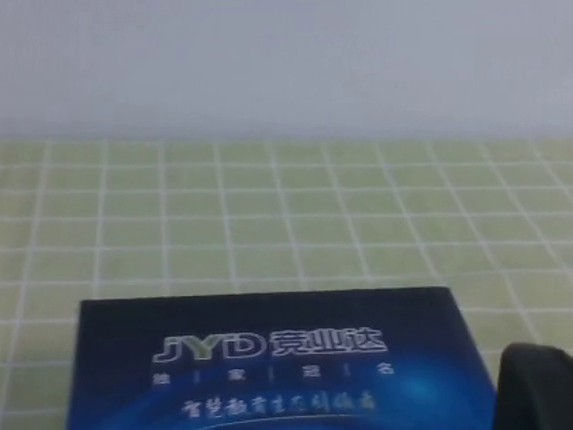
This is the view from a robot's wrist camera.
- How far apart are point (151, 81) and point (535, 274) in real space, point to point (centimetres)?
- 34.7 cm or so.
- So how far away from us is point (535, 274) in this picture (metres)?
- Approximately 0.617 m.
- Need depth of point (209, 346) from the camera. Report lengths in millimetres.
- It's about 444 mm away.
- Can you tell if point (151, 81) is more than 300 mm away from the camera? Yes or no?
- Yes
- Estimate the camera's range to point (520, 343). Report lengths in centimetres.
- Around 55.5 cm.
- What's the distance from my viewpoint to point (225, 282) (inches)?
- Looks like 23.1 in.
